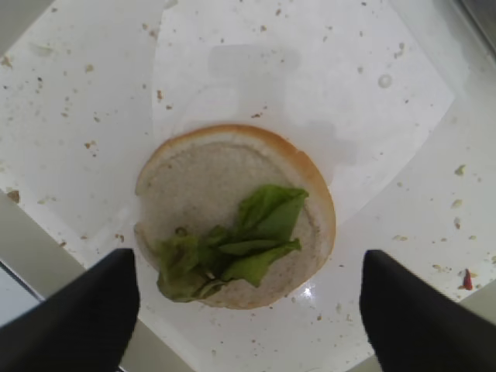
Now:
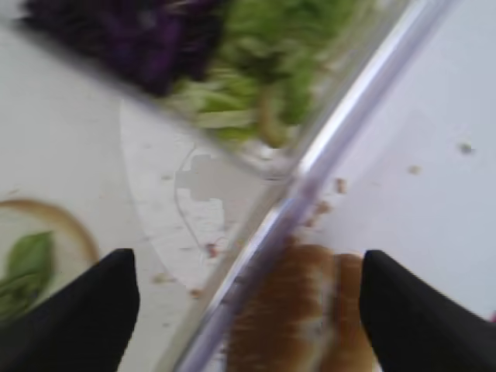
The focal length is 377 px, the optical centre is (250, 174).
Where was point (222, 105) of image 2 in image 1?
out of view
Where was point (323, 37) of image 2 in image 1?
out of view
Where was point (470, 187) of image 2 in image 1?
out of view
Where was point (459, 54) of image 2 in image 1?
out of view
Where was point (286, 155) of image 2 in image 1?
out of view
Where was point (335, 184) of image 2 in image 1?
out of view
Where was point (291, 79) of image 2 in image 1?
out of view
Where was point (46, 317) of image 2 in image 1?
on the gripper
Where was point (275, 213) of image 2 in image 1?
out of view
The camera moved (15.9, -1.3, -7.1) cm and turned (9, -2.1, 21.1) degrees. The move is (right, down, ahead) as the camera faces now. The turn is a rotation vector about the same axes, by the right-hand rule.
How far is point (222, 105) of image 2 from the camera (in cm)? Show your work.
In image 1: out of view, so can't triangulate
Estimated depth ≈ 22.3 cm
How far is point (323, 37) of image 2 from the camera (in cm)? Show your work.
In image 1: out of view, so can't triangulate
Estimated depth ≈ 21.3 cm
